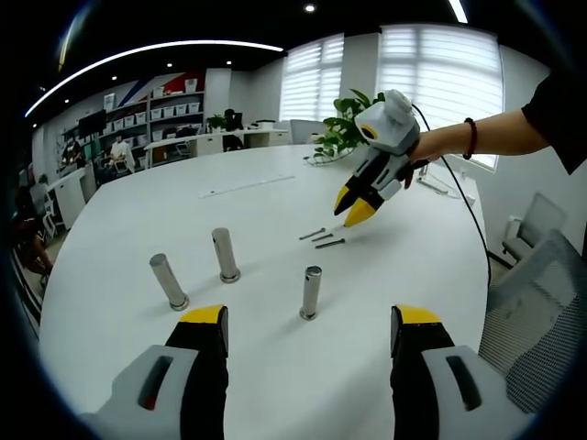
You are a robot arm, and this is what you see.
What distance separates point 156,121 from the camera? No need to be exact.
I'd estimate 324 cm.
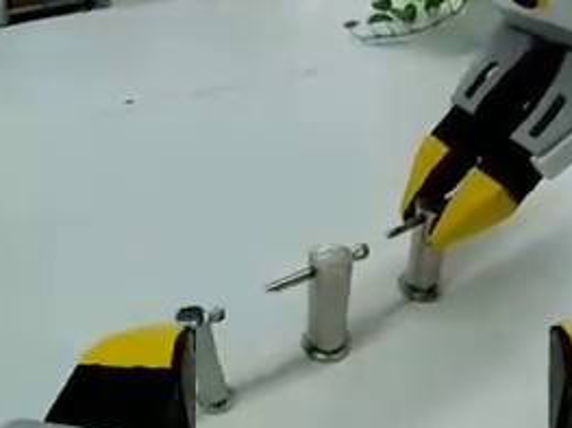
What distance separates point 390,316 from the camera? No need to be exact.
I'd estimate 26 cm.
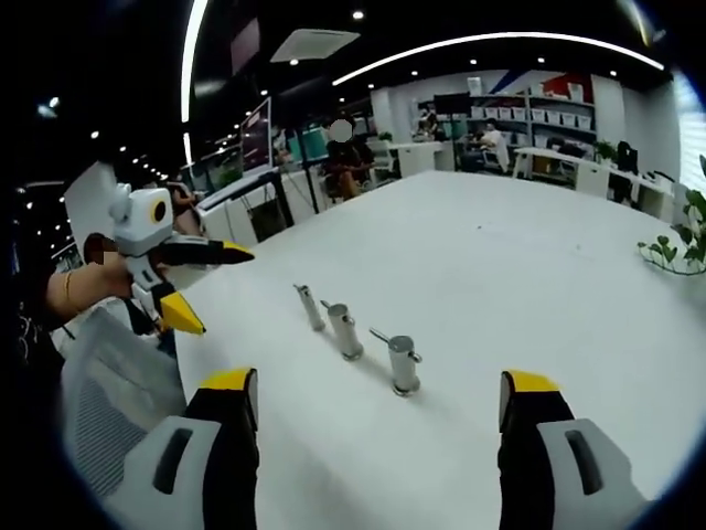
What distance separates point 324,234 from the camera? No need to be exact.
I'd estimate 56 cm.
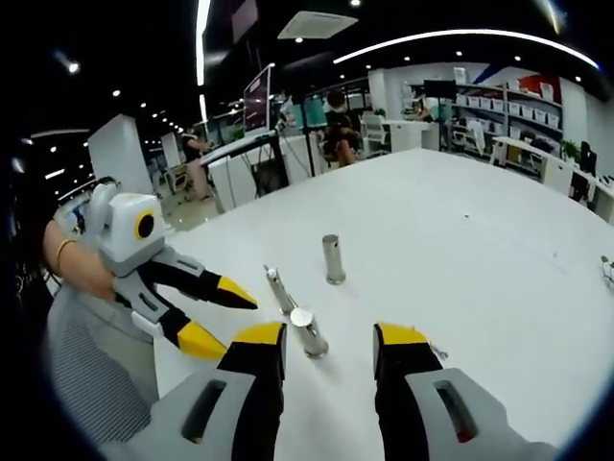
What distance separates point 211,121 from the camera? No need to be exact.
I'd estimate 410 cm.
